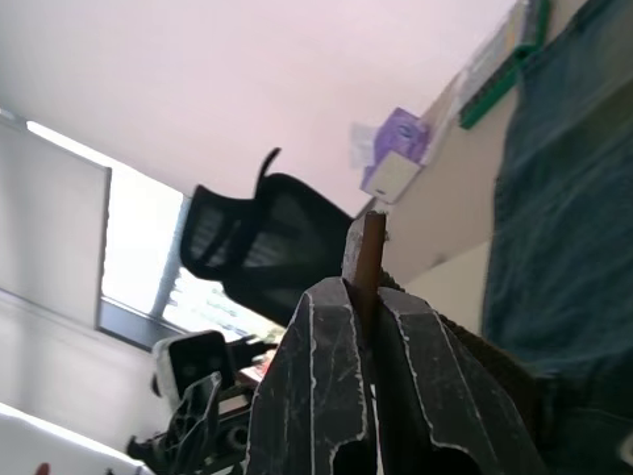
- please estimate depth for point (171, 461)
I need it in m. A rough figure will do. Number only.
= 0.29
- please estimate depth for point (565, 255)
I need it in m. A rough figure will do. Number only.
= 0.33
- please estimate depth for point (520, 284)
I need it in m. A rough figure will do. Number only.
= 0.37
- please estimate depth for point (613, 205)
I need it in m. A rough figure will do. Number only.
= 0.31
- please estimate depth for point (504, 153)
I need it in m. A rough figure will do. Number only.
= 0.50
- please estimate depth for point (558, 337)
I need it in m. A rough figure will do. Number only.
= 0.31
